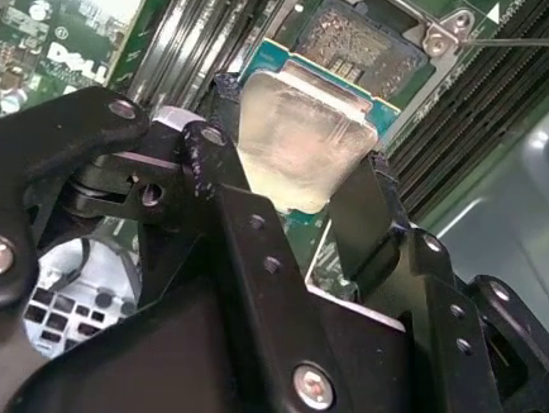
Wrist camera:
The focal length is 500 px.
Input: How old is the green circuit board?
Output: I can't tell the circuit board's age from this photo.
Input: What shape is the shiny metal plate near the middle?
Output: Roughly square with rounded corners
Input: Give me the direct distance from the spot at pixel (70, 136) to the cpu at (304, 142).
Output: 7.4 centimetres
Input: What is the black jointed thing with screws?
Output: A gripper
